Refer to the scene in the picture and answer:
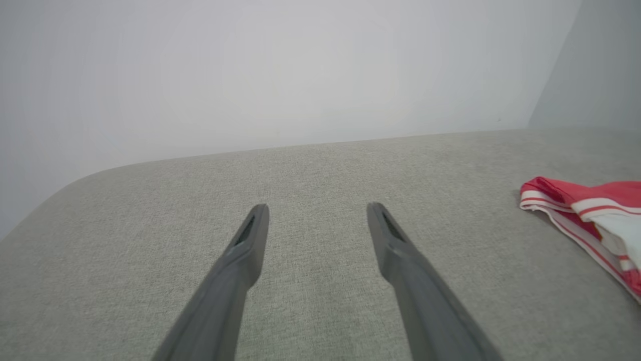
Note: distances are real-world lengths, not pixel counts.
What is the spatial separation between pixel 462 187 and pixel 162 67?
0.514 meters

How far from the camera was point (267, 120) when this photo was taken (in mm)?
534

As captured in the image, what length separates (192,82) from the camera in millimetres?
465

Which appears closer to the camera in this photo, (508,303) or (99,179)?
(508,303)

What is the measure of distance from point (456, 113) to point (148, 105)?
68.6 cm

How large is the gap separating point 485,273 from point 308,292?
0.452ft

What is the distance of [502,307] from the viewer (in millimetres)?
169

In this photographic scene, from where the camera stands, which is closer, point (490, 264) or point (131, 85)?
point (490, 264)

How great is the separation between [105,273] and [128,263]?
1.9cm

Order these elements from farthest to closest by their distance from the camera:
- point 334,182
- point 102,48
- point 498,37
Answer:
point 498,37, point 102,48, point 334,182

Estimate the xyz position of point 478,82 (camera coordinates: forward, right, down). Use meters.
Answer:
(0.586, 0.381, -0.215)

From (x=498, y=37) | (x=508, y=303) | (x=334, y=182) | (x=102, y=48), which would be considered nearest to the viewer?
(x=508, y=303)

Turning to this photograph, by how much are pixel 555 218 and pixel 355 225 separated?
0.622 feet

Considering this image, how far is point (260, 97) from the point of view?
1.659ft

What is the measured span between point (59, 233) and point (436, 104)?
698 mm

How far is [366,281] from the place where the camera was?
0.189 meters

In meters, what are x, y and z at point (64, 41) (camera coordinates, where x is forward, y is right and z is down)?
(0.388, -0.421, -0.217)

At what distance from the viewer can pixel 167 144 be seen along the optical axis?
0.516m

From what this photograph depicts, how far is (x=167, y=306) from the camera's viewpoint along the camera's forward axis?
0.592 feet

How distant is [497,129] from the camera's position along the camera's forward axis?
26.48 inches

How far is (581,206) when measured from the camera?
20.3 cm

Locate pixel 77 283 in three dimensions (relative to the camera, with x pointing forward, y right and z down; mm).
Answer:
(202, -206, 94)

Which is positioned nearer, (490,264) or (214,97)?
(490,264)
